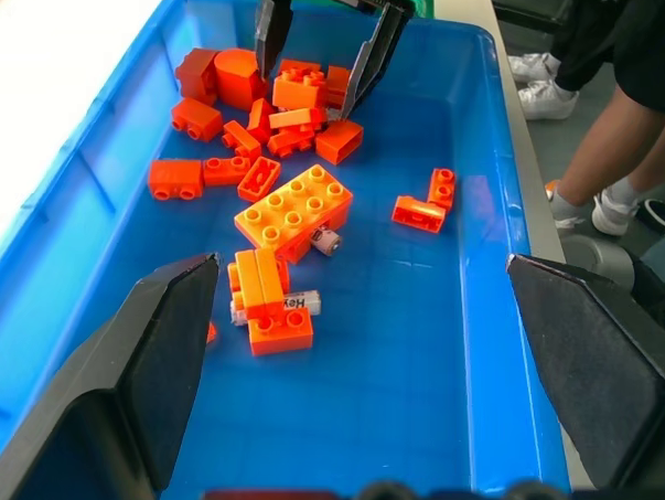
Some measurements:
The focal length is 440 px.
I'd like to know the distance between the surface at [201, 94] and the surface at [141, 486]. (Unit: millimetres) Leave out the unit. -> 281
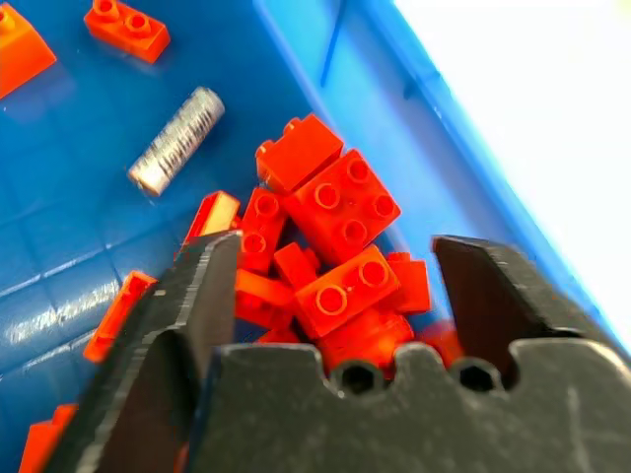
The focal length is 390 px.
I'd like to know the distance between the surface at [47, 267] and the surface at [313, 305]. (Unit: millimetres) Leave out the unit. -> 102
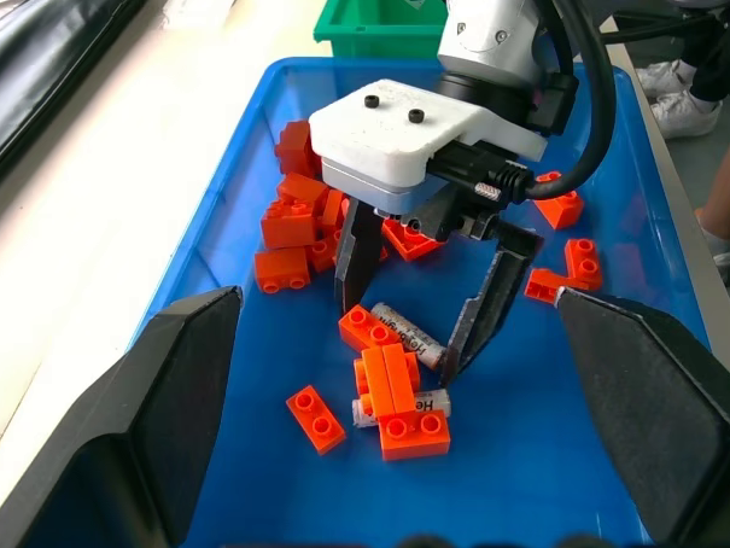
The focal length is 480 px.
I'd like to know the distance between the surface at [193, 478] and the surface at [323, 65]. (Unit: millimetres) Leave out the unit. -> 300
